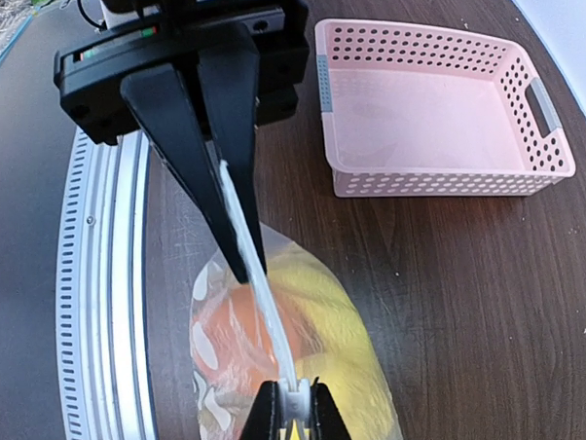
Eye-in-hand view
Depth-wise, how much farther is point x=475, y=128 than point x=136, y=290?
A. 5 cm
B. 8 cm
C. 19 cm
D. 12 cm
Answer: A. 5 cm
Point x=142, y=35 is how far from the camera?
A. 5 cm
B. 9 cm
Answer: B. 9 cm
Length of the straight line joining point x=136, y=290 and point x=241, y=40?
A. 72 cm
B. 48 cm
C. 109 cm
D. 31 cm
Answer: D. 31 cm
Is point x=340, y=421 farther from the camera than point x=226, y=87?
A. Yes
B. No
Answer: B. No
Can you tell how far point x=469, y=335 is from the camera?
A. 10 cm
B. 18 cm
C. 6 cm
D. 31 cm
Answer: D. 31 cm
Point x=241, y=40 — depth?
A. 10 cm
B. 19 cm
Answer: A. 10 cm
